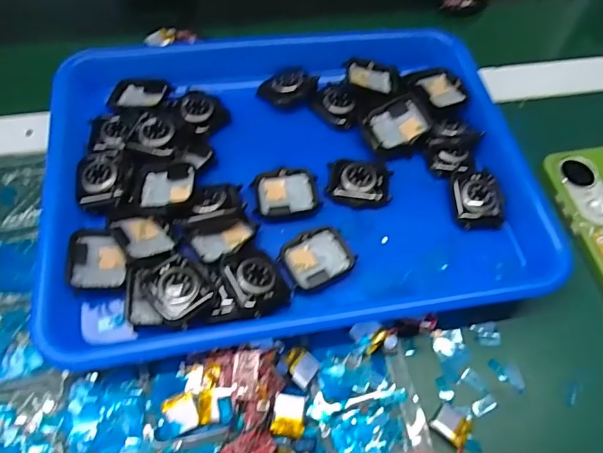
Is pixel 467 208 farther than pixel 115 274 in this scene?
Yes

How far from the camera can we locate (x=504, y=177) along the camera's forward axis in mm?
344

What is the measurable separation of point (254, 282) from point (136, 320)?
0.237ft

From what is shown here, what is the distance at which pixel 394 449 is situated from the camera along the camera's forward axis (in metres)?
0.28

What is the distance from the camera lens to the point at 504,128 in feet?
1.16

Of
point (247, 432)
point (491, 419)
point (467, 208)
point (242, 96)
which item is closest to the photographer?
point (247, 432)

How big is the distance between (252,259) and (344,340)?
7.7 centimetres

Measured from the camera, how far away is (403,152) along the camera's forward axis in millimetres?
356

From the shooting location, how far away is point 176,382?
0.29 m

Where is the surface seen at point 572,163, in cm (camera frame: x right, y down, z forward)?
(21.1, -4.9, 37.3)

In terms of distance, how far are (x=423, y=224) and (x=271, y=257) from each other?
108 millimetres

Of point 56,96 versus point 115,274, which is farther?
point 56,96

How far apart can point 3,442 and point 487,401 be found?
0.29 metres

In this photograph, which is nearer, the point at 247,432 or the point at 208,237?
the point at 247,432

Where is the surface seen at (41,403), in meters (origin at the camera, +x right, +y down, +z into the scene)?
(-0.153, 0.104, 0.283)

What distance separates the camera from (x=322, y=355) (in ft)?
0.98

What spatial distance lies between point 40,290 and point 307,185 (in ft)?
0.59

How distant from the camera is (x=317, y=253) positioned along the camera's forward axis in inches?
12.45

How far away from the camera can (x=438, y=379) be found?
0.30 m

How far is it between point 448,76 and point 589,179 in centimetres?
13.4

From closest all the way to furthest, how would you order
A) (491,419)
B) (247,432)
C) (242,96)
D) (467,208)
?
(247,432) → (491,419) → (467,208) → (242,96)

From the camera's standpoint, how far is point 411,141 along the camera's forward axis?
1.154ft

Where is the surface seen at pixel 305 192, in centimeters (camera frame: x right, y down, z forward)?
(0.3, -2.4, 33.7)
